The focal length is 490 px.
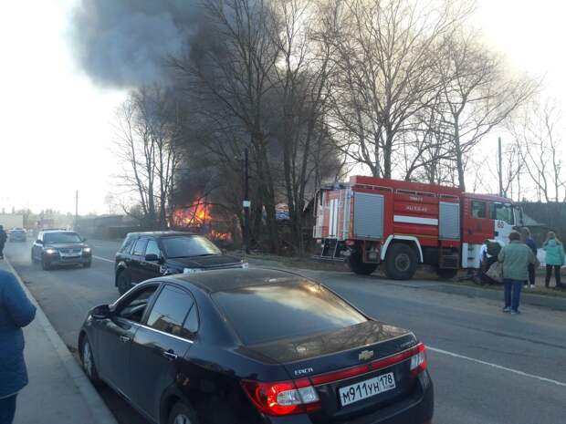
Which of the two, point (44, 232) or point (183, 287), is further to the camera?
point (44, 232)

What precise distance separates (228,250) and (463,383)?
24.4 meters

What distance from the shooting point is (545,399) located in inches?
187

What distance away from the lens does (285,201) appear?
1219 inches

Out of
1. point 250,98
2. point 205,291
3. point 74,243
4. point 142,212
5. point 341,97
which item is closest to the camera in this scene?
point 205,291

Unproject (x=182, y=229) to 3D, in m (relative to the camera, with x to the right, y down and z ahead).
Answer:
(-7.75, 1.33, 37.34)

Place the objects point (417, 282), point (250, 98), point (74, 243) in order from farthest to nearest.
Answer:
point (250, 98) > point (74, 243) > point (417, 282)

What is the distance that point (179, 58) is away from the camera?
1148 inches

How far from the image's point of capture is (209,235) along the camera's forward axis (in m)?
34.2

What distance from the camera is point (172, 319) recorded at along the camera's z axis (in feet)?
12.1

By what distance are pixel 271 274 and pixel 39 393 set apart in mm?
2662

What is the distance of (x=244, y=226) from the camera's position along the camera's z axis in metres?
30.1

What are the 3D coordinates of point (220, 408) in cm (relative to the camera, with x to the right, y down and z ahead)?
(-37, 115, 286)

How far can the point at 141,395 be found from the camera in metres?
3.83

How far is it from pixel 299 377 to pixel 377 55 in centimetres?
2164

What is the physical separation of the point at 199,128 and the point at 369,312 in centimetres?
2199

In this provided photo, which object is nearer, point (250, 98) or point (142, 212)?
point (250, 98)

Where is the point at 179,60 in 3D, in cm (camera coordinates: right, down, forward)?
(-604, -884, 2834)

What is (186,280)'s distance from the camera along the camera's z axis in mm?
3865

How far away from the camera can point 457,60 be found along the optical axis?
850 inches

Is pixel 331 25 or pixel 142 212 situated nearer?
pixel 331 25

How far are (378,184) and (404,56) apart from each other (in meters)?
10.6

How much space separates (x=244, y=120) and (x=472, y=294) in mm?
19641
